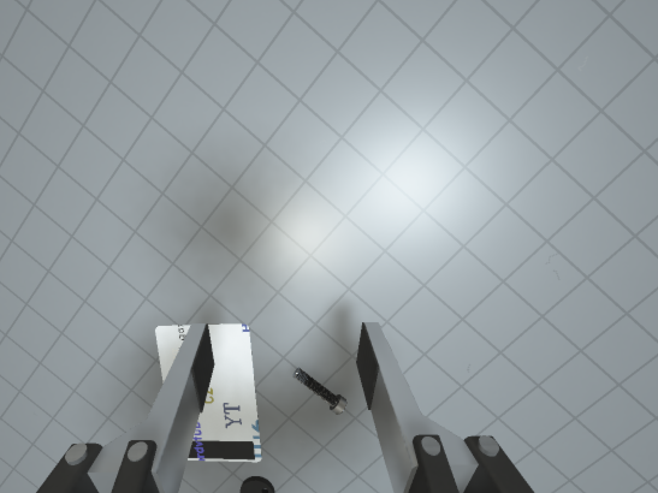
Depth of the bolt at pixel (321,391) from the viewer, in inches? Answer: approx. 6.3 inches
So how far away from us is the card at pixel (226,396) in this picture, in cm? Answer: approx. 16.5 centimeters
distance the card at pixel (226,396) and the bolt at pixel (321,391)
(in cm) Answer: approx. 5.5 centimeters
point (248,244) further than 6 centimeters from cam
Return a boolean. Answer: true
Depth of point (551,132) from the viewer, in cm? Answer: approx. 15.2 centimeters
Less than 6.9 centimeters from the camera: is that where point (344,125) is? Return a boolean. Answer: false
